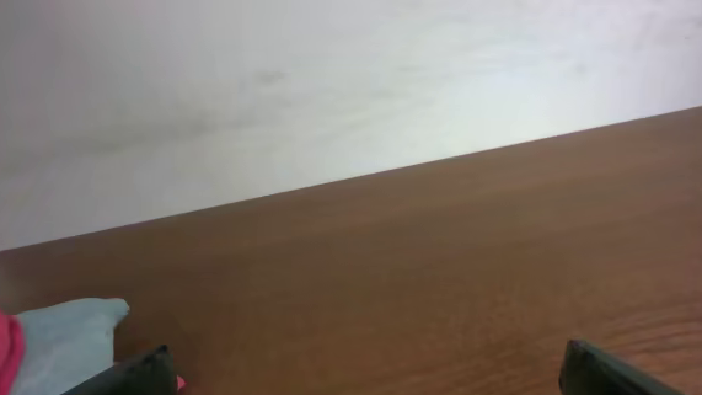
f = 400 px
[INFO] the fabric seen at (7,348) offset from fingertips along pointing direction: 15 centimetres
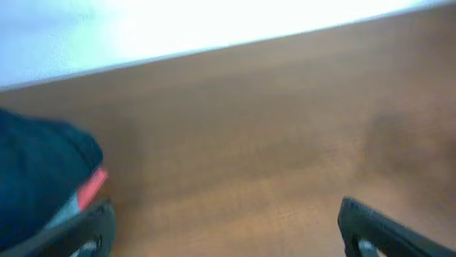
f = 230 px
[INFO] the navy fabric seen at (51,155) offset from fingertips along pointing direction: 15 centimetres
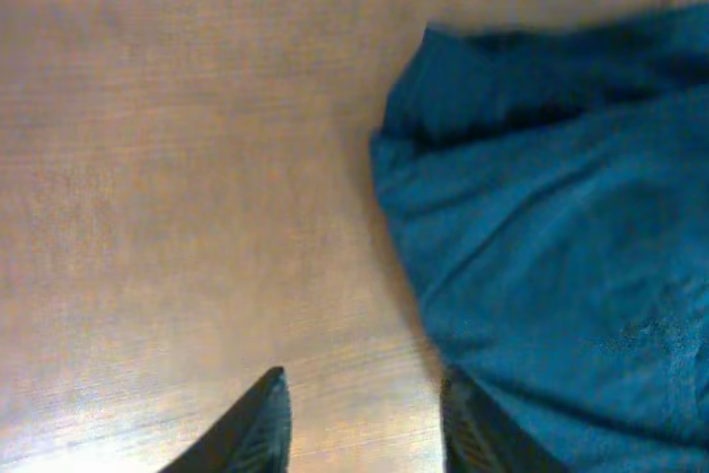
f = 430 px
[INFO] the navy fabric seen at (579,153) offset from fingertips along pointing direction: 20 centimetres
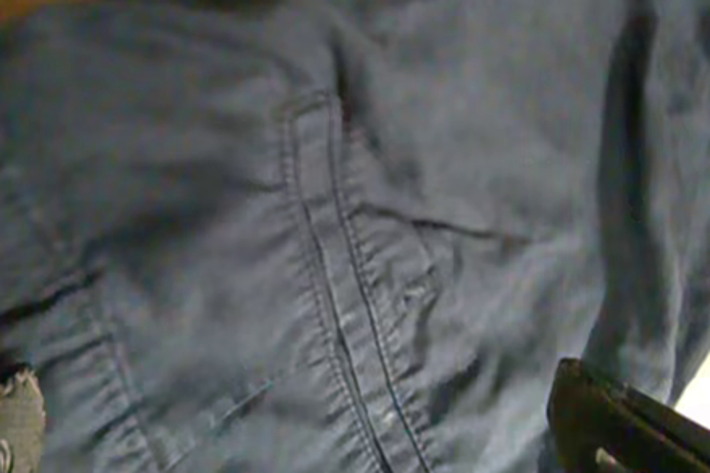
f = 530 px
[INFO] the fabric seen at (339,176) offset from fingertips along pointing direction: 8 centimetres
